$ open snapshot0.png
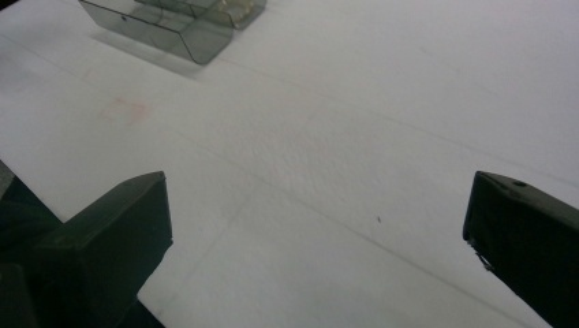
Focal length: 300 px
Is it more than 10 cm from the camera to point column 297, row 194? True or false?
True
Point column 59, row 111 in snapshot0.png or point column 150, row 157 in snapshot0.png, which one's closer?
point column 150, row 157 in snapshot0.png
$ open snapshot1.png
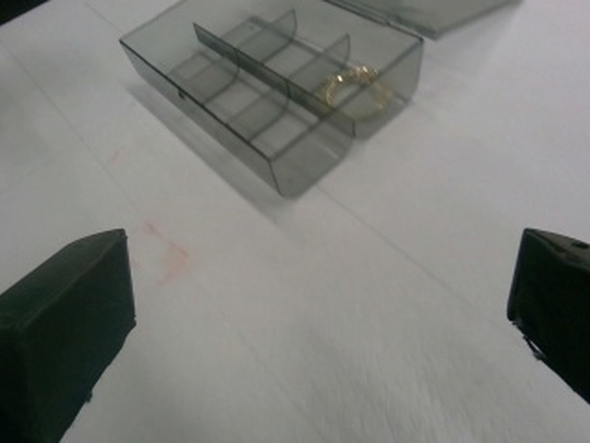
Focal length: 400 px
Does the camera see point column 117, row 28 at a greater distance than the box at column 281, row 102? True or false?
True
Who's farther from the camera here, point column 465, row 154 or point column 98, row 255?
point column 465, row 154
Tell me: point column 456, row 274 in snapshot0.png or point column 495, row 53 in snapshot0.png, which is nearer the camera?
point column 456, row 274 in snapshot0.png
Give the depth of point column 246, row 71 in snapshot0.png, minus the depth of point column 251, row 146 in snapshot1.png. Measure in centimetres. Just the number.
7.5
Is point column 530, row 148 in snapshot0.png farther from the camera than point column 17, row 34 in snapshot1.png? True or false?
False
